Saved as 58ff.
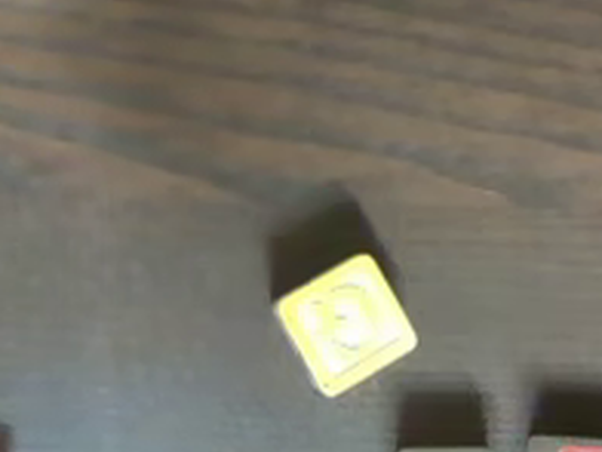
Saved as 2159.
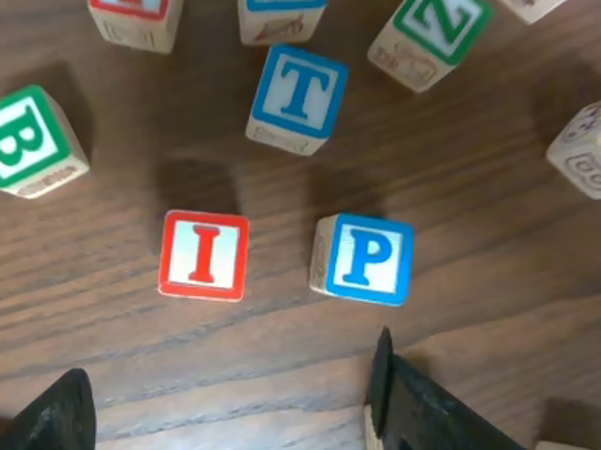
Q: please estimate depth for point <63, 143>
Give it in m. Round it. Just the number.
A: 0.17
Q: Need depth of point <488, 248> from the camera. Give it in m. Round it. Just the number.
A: 0.23
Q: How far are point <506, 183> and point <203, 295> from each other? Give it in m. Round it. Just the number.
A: 0.14
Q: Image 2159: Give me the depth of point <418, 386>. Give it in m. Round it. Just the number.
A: 0.08
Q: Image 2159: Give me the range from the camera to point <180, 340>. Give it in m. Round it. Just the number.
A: 0.20
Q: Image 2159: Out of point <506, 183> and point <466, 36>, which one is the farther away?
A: point <506, 183>
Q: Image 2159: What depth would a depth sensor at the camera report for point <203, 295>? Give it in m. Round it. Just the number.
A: 0.17
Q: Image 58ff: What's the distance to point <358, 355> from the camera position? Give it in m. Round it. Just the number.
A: 0.28
